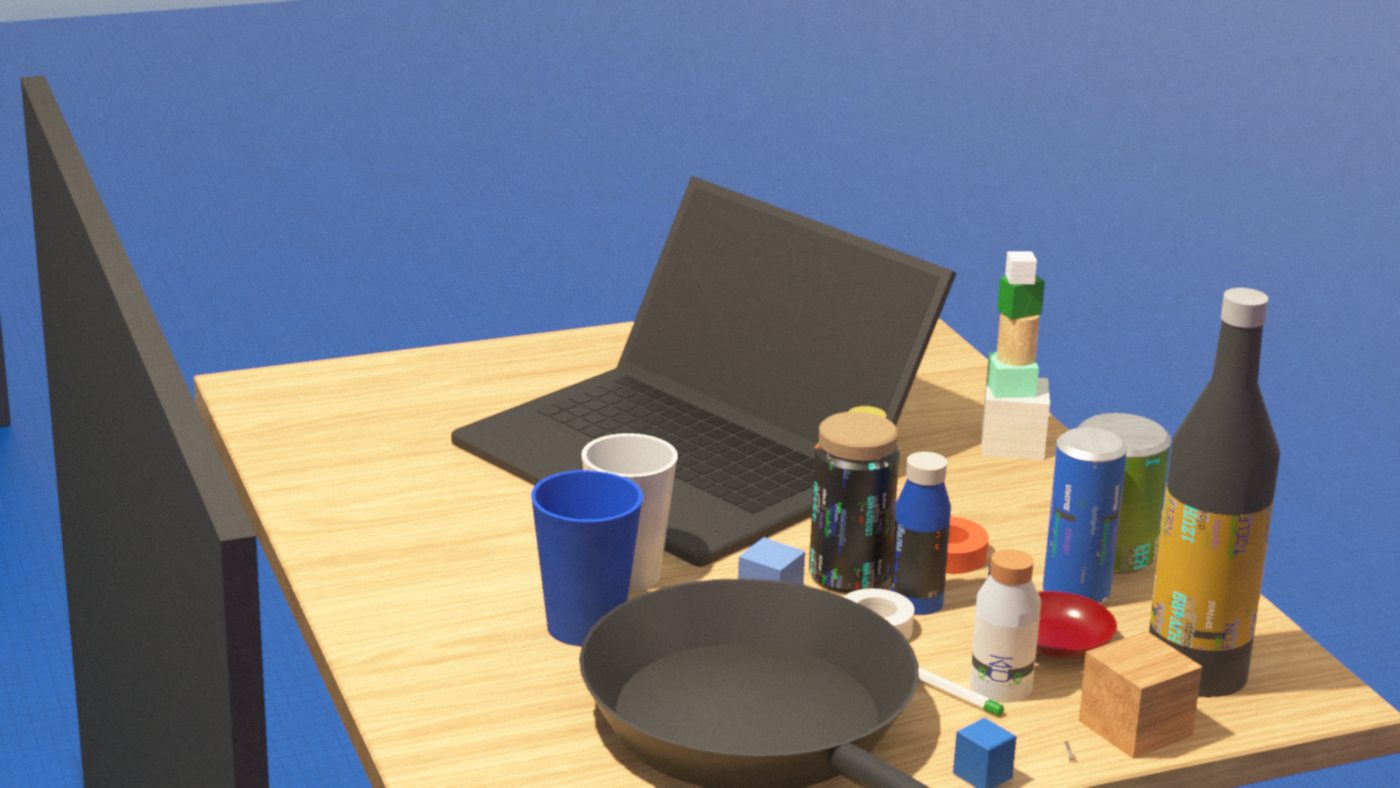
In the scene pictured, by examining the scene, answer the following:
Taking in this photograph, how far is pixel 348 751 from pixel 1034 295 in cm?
134.4

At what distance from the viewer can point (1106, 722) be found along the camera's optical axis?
68.56 inches

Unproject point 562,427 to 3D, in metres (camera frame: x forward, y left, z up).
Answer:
(2.152, 0.120, -0.029)

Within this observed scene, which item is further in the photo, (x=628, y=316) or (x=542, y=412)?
(x=628, y=316)

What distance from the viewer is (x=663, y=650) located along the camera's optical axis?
1.823m

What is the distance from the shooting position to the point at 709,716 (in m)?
1.751

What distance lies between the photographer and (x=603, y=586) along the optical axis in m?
1.815

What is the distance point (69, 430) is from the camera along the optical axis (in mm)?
2087

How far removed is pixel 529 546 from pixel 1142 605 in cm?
48.6

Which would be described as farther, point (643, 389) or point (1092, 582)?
point (643, 389)

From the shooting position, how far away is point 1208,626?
1776 mm

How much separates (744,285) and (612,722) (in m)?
0.610

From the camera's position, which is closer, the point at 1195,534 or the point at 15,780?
the point at 1195,534

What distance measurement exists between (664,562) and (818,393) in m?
0.250

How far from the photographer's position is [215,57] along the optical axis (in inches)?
223.91

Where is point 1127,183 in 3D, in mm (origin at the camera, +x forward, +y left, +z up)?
(5098, -882, 434)

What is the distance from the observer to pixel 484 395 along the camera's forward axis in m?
2.235
